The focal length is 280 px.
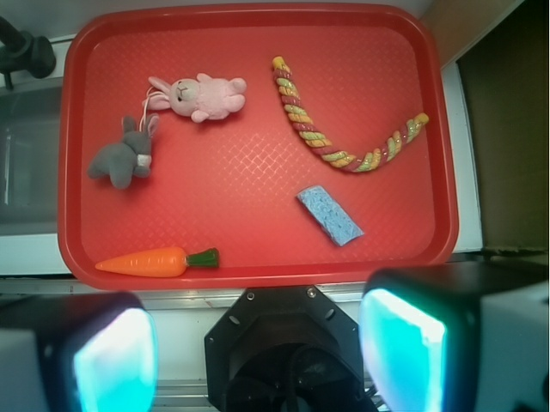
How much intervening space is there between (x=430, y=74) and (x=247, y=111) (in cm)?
21.4

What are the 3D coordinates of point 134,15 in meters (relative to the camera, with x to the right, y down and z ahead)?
(-0.145, -0.223, 0.307)

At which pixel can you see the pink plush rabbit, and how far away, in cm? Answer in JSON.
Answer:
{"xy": [199, 94], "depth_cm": 28.0}

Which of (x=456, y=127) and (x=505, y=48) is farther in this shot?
(x=456, y=127)

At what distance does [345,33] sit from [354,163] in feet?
0.538

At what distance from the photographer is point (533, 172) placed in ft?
0.819

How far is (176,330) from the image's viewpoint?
11.51 inches

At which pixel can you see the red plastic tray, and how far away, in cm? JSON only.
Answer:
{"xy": [258, 26], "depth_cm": 32.2}

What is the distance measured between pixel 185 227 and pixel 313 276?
0.468ft

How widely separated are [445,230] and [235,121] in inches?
10.12

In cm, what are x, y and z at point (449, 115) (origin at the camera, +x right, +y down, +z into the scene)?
(22.5, -11.3, 32.5)

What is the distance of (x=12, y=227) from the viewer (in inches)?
11.68

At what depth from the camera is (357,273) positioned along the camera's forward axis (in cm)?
28.9

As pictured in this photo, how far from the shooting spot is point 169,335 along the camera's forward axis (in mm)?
292

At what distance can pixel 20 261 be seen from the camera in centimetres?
29.4

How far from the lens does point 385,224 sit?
1.005ft

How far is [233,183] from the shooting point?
0.306 metres
